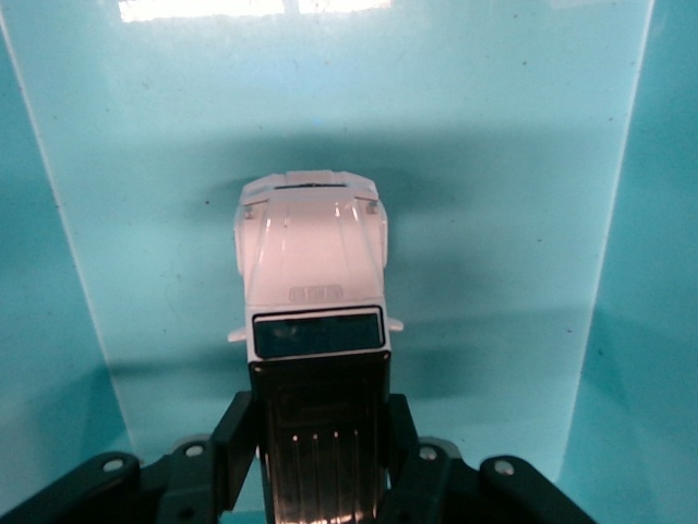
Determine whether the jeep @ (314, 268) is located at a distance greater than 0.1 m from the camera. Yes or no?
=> Yes
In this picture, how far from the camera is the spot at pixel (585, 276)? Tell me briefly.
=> The depth is 0.181 m.
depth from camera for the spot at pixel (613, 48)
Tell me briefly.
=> 0.148 m or so.
